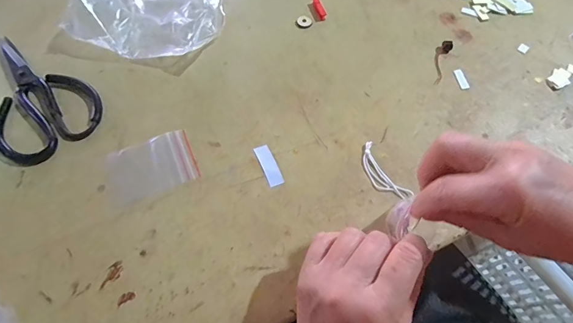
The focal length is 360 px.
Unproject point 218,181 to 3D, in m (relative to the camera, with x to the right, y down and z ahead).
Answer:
(-0.068, 0.020, 0.365)

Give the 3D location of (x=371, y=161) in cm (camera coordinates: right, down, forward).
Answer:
(9.0, 0.0, 37.1)

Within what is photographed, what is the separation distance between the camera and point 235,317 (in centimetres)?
30.9

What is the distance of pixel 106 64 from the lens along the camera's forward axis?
42.5 centimetres

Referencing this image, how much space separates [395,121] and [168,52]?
27.5 cm

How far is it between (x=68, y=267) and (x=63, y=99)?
184 mm

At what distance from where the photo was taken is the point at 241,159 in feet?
1.229

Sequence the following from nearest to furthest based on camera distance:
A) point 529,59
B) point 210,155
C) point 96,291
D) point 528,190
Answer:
point 528,190, point 96,291, point 210,155, point 529,59

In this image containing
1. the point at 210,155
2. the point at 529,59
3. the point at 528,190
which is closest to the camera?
the point at 528,190

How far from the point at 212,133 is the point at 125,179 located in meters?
0.096

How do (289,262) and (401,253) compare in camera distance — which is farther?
(289,262)

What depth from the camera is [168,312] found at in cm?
31.4

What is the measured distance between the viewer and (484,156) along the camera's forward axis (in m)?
0.218

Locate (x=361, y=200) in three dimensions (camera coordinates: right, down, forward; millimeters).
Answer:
(76, 39, 354)

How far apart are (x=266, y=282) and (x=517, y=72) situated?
15.10 inches

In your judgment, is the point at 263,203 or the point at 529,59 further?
the point at 529,59

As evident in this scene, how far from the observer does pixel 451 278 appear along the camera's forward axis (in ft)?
1.676

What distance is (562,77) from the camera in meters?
0.412

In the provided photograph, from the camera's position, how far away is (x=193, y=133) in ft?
1.281

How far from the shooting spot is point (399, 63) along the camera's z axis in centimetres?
43.0

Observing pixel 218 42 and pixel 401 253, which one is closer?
pixel 401 253

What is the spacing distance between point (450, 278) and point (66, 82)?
560 mm

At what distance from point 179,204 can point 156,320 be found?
4.03 inches
